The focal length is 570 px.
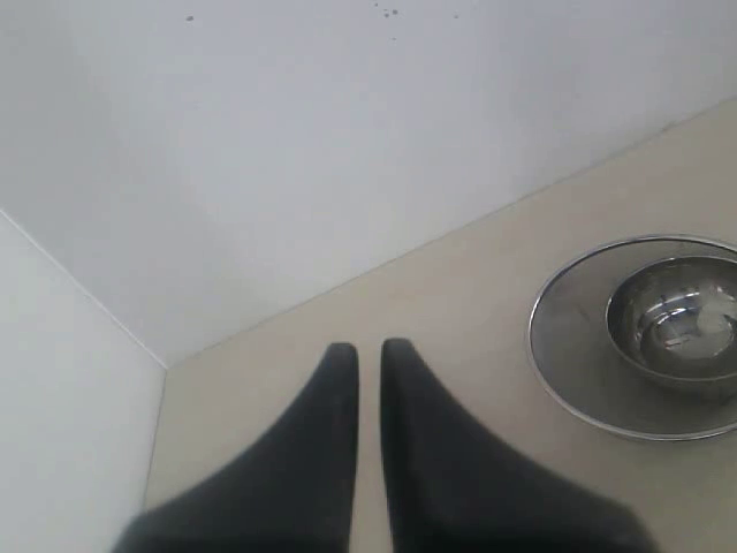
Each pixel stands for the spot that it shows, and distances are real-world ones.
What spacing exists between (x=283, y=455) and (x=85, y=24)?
2.041ft

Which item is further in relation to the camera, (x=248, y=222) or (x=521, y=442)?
(x=248, y=222)

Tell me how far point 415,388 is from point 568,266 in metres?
0.497

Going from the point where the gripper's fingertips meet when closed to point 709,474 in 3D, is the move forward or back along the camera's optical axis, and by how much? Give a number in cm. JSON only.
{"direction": "forward", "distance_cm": 30.4}

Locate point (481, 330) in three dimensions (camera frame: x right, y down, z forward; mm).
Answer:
(128, 87, 624)

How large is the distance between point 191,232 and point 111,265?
0.373 feet

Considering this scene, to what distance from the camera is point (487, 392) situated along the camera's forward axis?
1.846 feet

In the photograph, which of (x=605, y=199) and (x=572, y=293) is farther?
(x=605, y=199)

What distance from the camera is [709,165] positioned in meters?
0.654

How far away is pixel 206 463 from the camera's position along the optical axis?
660 mm

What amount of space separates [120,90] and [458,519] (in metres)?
0.651

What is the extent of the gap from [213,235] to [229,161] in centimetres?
10.6

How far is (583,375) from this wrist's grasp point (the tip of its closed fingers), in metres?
0.442

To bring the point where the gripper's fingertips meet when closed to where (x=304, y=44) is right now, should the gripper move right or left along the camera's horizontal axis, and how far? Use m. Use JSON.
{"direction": "left", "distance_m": 0.068}

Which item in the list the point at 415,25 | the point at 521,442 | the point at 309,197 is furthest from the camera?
the point at 309,197

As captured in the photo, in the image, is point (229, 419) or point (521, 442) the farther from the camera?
point (229, 419)

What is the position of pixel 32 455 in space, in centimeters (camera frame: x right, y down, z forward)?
(-33.3, 20.5, 57.4)

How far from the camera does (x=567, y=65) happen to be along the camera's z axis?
67.6 centimetres

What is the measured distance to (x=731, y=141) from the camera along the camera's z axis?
66.6cm

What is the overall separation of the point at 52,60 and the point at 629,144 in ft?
2.251

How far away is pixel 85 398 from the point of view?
67.1 cm

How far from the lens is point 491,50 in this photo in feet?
2.136

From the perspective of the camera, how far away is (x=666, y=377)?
17.34 inches

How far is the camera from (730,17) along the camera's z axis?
26.55 inches

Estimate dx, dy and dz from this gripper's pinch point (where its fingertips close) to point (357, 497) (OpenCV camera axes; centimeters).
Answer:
(-0.9, 20.0, 41.9)

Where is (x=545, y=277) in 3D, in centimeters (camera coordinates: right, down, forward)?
(20.2, 3.0, 64.0)

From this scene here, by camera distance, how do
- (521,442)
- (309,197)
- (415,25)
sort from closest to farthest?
1. (521,442)
2. (415,25)
3. (309,197)
